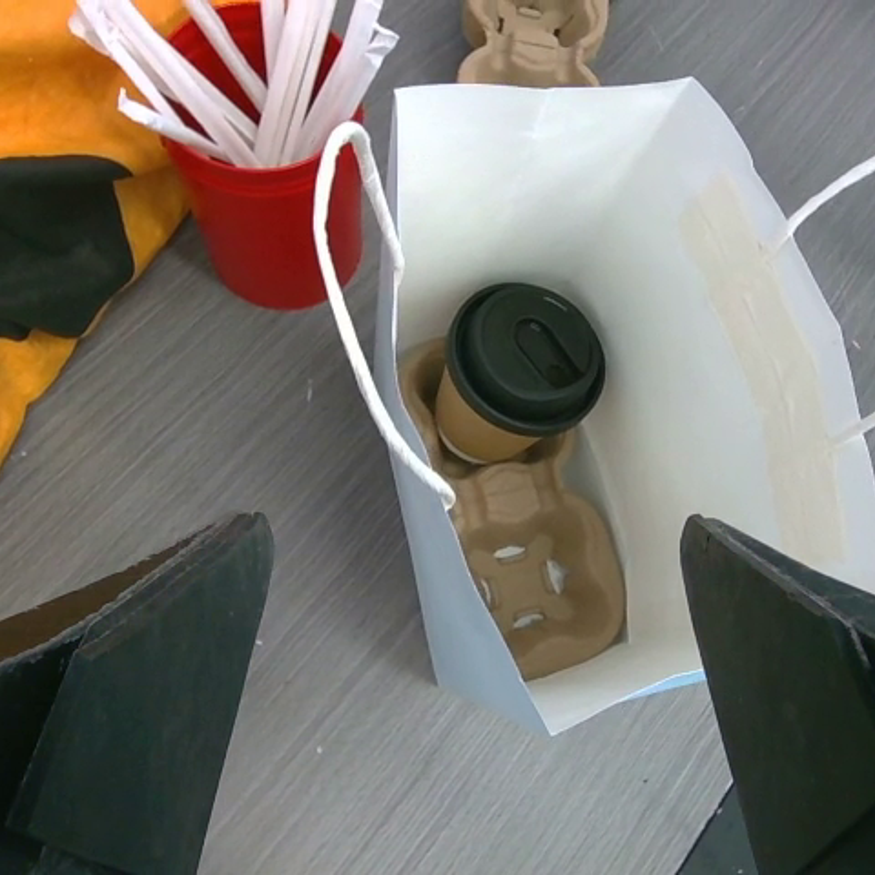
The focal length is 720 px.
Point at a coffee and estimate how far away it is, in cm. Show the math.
Location: (522, 381)
Edge pixels: (446, 364), (601, 391)
Apparent size = sqrt((601 - 446)**2 + (391 - 364)**2) = 157 px
Physical size ~ 8.4 cm
Depth = focal length * physical size / apparent size = 720 * 8.4 / 157 = 38.5 cm
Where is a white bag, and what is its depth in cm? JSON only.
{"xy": [620, 199], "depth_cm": 31.9}
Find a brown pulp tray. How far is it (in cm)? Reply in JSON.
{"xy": [538, 547], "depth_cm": 46.5}
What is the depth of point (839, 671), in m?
0.09
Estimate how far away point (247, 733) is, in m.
0.42
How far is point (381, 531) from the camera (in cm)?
46.3
